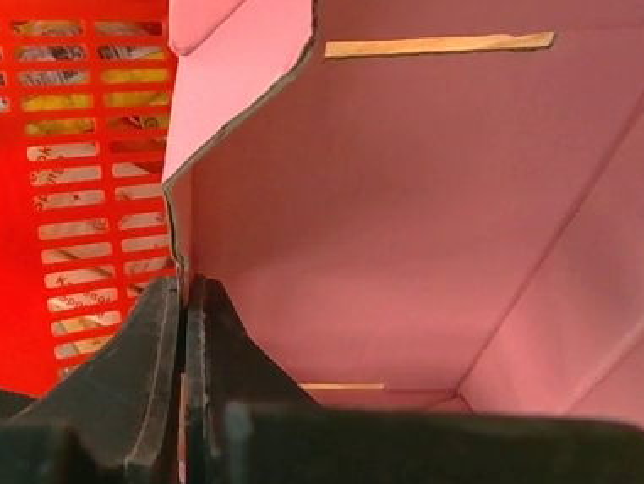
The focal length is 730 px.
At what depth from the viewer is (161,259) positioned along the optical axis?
1.497 ft

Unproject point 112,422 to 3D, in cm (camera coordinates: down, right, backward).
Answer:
(1.9, -2.2, -7.5)

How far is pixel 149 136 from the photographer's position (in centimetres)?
44.0

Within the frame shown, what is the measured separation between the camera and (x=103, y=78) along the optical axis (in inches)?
16.69

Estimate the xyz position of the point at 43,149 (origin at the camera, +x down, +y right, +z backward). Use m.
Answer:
(-0.055, -0.166, -0.410)

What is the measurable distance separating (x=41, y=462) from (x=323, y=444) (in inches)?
0.53

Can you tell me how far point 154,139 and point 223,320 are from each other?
0.349 m

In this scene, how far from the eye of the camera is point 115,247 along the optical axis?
1.437 feet

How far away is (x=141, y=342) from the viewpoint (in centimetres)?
10.2

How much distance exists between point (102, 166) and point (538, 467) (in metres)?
0.422

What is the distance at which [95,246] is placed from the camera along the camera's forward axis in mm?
433

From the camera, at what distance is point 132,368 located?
0.302 ft

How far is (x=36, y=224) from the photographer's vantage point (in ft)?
1.353

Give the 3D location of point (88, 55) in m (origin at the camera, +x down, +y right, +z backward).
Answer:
(-0.112, -0.139, -0.415)

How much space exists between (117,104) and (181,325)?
0.347m

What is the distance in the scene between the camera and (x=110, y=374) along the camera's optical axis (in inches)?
3.54

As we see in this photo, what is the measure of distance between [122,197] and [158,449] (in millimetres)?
391
